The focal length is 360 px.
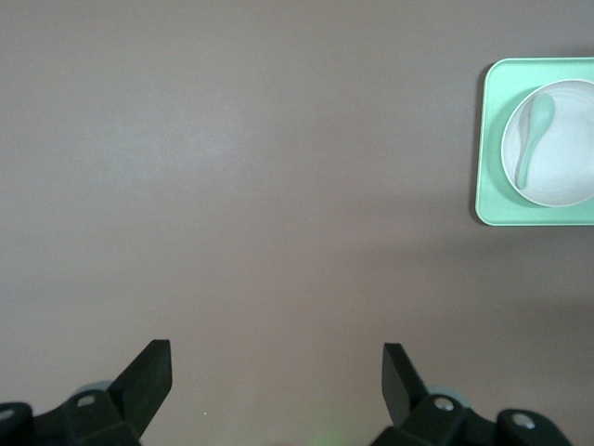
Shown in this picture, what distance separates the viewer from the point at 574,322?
63.8 centimetres

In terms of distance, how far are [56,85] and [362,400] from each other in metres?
0.765

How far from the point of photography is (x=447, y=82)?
22.72 inches

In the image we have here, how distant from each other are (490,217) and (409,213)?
0.137 metres

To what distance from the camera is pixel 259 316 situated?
2.118 ft

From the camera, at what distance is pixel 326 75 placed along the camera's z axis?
1.900 ft

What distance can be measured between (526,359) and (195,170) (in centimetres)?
68.0

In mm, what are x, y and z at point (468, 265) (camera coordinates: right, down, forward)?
(294, 67, 625)

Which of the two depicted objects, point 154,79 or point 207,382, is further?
point 207,382

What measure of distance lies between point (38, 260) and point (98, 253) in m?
0.111

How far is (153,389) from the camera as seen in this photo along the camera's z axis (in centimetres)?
13.3

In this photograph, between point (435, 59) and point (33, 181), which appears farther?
point (33, 181)

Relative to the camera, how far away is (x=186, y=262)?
63.2 cm

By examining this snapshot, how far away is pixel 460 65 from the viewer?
1.879 ft

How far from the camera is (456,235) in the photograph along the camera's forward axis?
2.024 feet

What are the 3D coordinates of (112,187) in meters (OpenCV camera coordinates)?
(-0.321, -0.068, 0.613)
